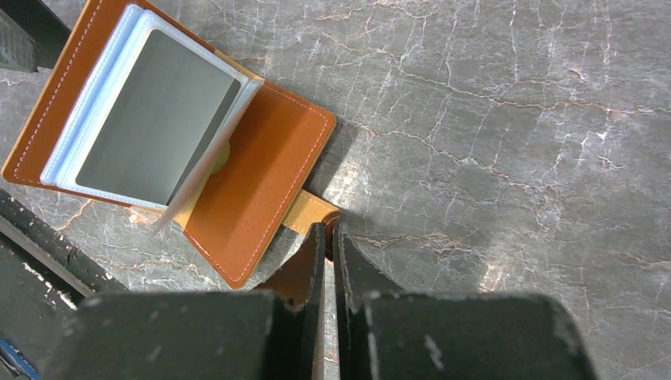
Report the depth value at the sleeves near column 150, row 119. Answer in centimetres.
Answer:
About 16.3 centimetres.
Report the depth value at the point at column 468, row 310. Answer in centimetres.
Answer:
About 3.2 centimetres.
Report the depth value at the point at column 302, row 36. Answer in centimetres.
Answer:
About 19.8 centimetres.
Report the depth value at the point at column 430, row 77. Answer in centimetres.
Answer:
About 17.2 centimetres.
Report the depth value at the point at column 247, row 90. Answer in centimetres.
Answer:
About 17.5 centimetres.
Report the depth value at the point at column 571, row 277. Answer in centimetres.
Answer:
About 14.5 centimetres.
